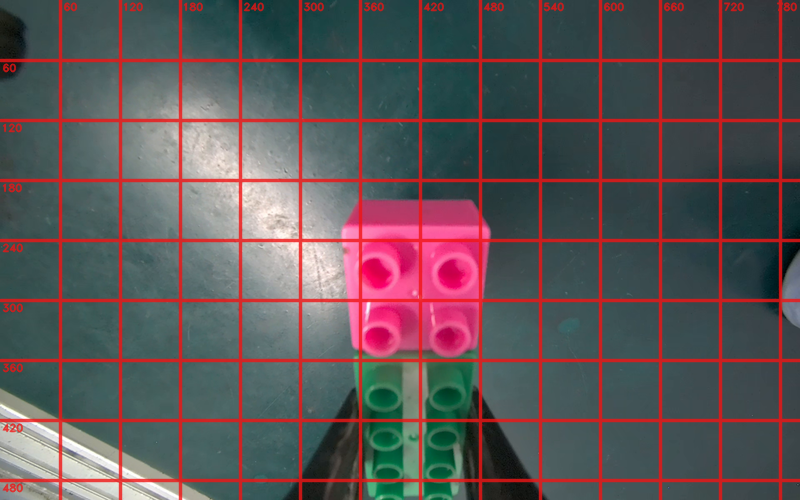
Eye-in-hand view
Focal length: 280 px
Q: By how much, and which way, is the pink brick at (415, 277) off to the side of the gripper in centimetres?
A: Estimate: 0.2 centimeters to the right.
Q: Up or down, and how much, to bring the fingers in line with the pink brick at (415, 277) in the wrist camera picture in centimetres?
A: Should be 5.0 centimeters up.
